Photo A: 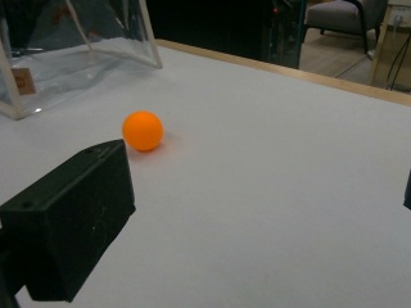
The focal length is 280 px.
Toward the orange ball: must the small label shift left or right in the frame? right
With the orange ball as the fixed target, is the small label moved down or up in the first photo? down
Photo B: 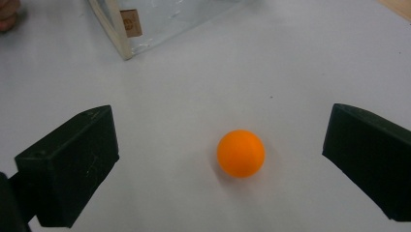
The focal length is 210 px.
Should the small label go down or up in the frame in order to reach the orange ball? down
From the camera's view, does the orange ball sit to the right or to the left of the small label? right
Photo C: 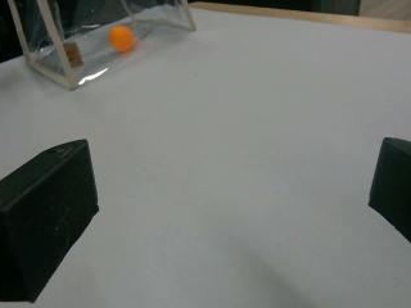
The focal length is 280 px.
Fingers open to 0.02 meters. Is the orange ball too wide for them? yep
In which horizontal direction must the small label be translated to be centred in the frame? right
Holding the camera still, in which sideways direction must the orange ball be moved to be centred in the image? right
